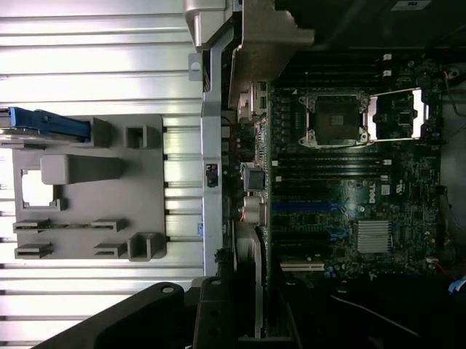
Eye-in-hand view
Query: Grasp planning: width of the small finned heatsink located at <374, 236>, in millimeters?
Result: 44
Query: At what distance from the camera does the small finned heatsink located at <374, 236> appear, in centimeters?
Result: 38.6
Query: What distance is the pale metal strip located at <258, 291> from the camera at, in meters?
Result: 0.118
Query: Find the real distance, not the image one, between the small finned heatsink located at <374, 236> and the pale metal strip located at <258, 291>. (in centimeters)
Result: 32.5
